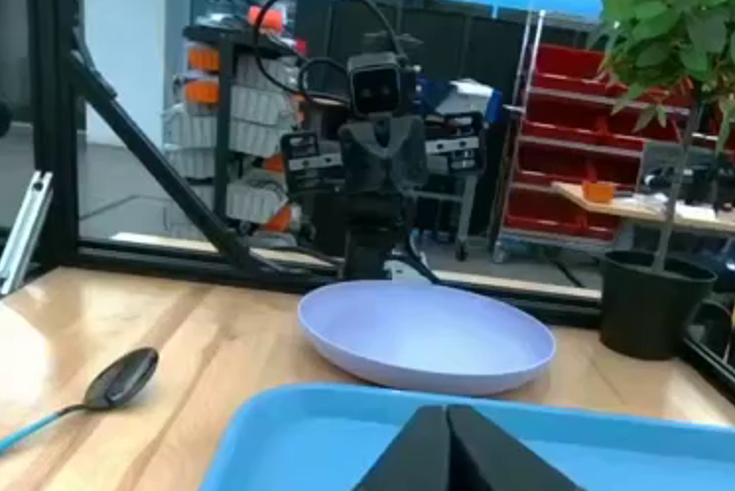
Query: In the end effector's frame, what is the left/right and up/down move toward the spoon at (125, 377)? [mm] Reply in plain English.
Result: Move the gripper 189 mm left and 138 mm down.
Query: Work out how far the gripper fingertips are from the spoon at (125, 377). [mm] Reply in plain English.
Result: That's about 387 mm.
